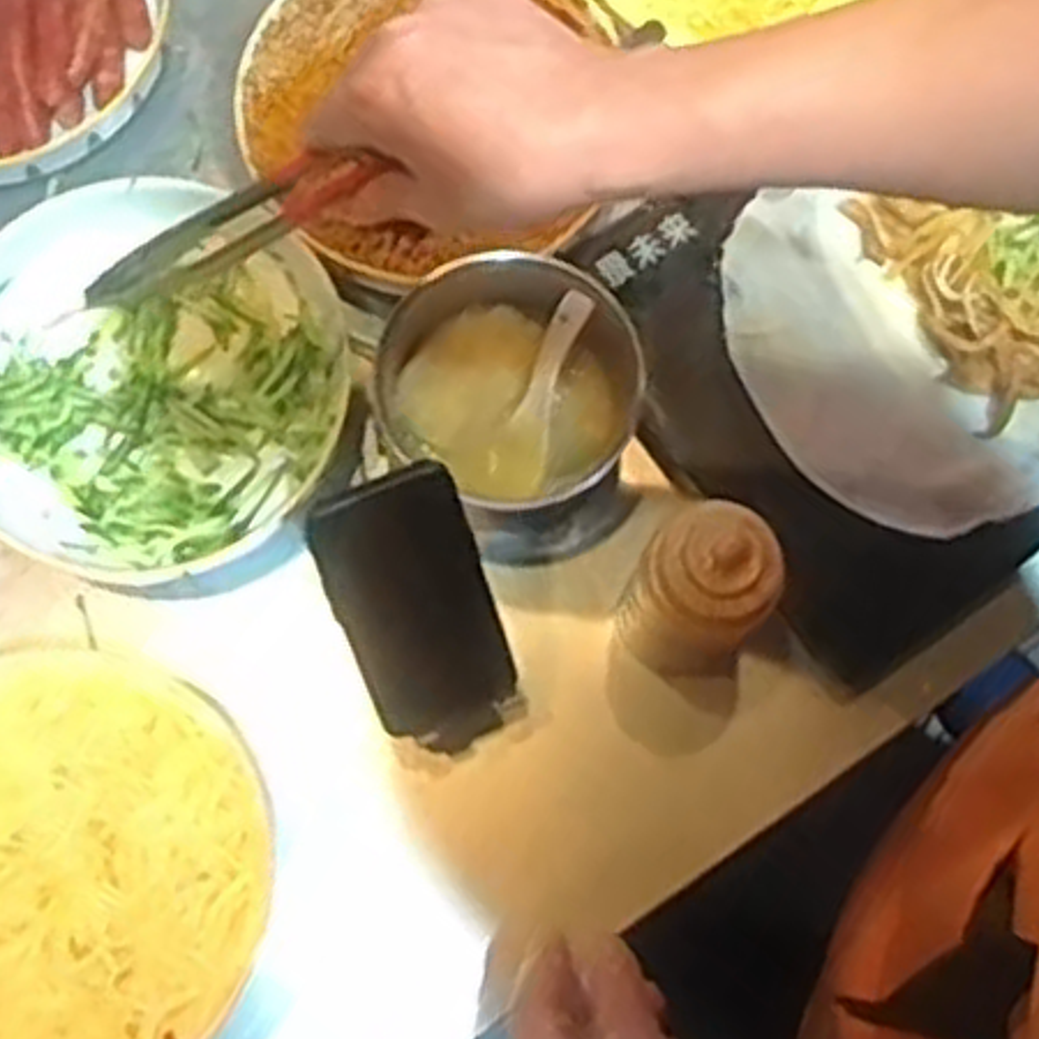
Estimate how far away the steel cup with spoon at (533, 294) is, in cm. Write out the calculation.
Edges: (519, 252), (521, 565)
Real span across the line of sight ≈ 17.5 cm
Apparent span = √((521 − 519)² + (565 − 252)²) = 313 px
Focal length ≈ 1470 px
Distance = focal length × real span / apparent span = 1470 × 17.5 / 313 = 82.2 cm
